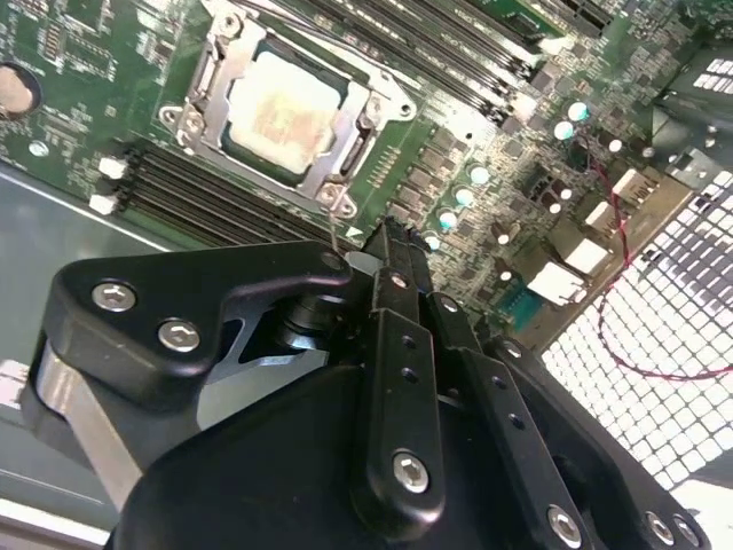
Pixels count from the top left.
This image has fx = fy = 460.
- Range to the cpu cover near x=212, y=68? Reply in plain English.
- The camera is separated from the cpu cover near x=212, y=68 by 193 millimetres.
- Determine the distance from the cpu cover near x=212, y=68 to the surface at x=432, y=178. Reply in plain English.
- The surface at x=432, y=178 lies at a distance from the cpu cover near x=212, y=68 of about 110 millimetres.
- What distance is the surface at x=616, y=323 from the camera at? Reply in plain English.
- Looking through the camera, the surface at x=616, y=323 is about 193 millimetres away.
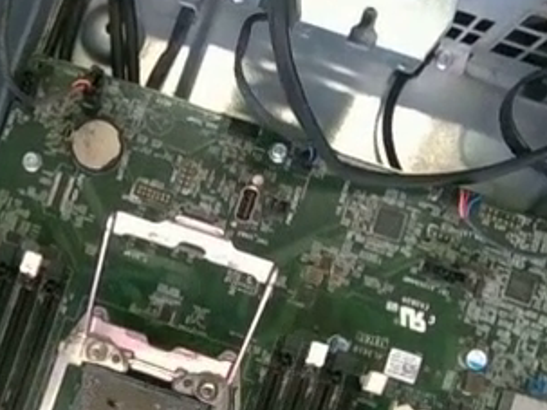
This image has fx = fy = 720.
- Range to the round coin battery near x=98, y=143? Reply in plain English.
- The camera is separated from the round coin battery near x=98, y=143 by 285 millimetres.
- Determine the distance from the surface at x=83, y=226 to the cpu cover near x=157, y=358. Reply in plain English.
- The cpu cover near x=157, y=358 lies at a distance from the surface at x=83, y=226 of about 61 millimetres.
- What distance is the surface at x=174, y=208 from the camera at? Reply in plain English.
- Looking through the camera, the surface at x=174, y=208 is about 291 millimetres away.
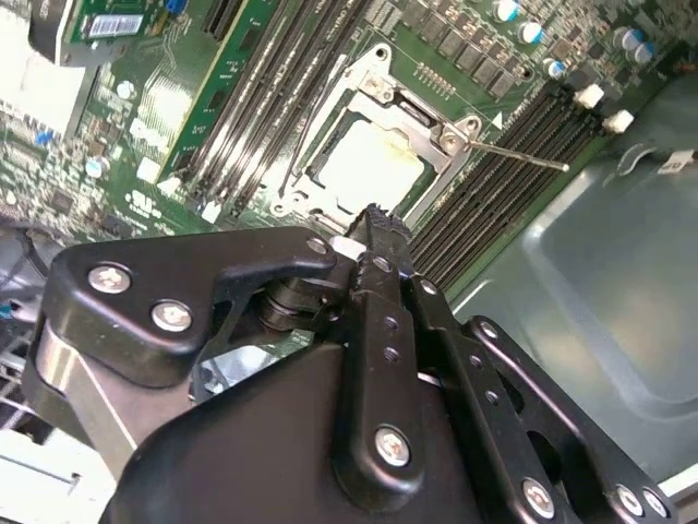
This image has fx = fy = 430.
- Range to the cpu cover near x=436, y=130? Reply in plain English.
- The camera is separated from the cpu cover near x=436, y=130 by 213 millimetres.
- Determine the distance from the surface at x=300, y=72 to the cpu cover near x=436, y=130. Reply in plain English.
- The cpu cover near x=436, y=130 lies at a distance from the surface at x=300, y=72 of about 71 millimetres.
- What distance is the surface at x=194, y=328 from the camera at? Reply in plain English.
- Looking through the camera, the surface at x=194, y=328 is about 69 millimetres away.
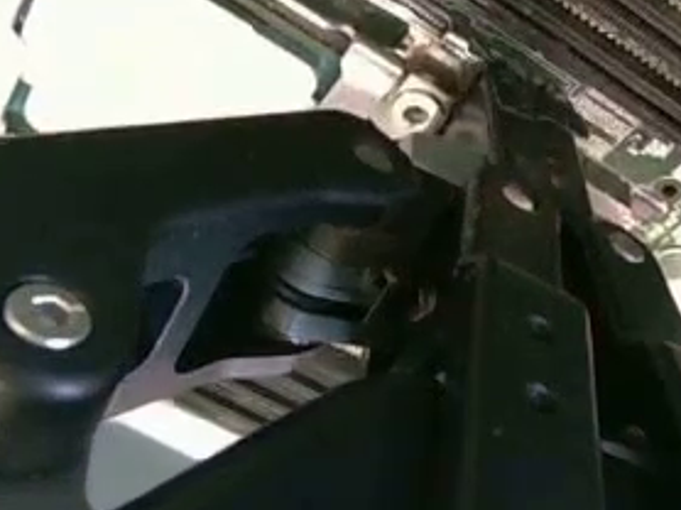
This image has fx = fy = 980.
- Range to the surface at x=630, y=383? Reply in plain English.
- The camera is separated from the surface at x=630, y=383 by 99 millimetres.
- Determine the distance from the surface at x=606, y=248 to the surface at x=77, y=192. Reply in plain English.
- The surface at x=77, y=192 lies at a distance from the surface at x=606, y=248 of about 65 millimetres.
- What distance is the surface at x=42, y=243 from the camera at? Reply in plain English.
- Looking through the camera, the surface at x=42, y=243 is about 79 millimetres away.
